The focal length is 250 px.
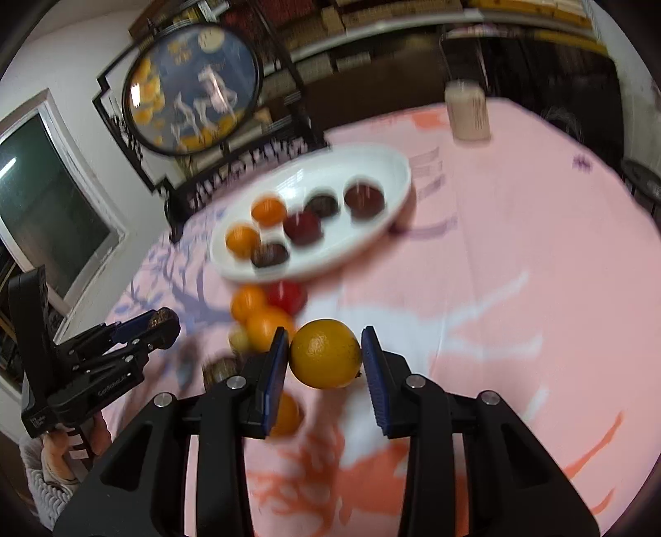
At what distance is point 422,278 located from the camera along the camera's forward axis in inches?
7.27

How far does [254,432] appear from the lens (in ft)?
0.21

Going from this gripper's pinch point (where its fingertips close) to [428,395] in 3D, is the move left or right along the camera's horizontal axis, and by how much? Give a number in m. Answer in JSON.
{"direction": "right", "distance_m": 0.031}

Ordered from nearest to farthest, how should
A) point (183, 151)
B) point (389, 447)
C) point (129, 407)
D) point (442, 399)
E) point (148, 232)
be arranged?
1. point (442, 399)
2. point (389, 447)
3. point (129, 407)
4. point (183, 151)
5. point (148, 232)

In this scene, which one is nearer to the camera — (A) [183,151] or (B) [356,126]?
(A) [183,151]

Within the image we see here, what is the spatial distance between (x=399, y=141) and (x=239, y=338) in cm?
38.8

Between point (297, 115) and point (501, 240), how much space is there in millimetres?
436

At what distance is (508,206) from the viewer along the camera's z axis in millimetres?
191

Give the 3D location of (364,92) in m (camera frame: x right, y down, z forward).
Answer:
(0.162, -0.770, 0.900)

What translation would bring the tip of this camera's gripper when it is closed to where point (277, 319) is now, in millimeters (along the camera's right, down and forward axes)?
(-37, 0, 49)

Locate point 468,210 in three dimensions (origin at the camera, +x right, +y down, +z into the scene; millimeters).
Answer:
(135, -57, 211)

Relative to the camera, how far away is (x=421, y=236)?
8.45 inches

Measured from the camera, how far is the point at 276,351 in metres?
0.10

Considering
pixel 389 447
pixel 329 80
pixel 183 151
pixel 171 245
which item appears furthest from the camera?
pixel 329 80

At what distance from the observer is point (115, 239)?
3.416ft

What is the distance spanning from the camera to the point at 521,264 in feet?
0.49

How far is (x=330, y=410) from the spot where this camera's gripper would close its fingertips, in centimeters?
5.4

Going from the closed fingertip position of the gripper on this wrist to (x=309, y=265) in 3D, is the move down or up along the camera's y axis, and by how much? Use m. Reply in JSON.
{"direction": "up", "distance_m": 0.040}

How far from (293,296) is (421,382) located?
14.0 centimetres

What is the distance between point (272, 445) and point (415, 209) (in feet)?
0.79

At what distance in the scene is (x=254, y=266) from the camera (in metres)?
0.24

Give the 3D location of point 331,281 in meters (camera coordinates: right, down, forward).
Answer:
(0.004, 0.010, 0.222)

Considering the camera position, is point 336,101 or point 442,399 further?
point 336,101

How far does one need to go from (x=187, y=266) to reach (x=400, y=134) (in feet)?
1.43

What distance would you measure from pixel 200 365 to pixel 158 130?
18.48 inches

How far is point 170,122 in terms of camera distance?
14.87 inches

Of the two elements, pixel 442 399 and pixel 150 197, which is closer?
pixel 442 399
